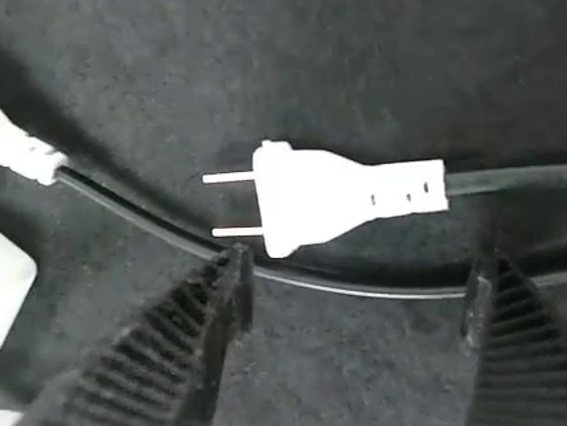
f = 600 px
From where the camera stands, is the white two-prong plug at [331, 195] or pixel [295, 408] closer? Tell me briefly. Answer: The nearer one is the white two-prong plug at [331, 195].
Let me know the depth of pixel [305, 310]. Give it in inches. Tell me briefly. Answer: About 5.8 in from the camera.
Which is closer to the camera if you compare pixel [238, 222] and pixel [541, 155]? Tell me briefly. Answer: Pixel [541, 155], I think.
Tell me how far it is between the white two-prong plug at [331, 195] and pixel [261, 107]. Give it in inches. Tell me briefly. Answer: They're about 1.0 in apart.
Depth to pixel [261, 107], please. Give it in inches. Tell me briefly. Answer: Estimated at 5.3 in.
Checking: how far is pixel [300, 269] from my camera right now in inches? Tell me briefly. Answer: Roughly 5.7 in from the viewpoint.
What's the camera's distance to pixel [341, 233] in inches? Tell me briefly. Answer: Estimated at 5.1 in.
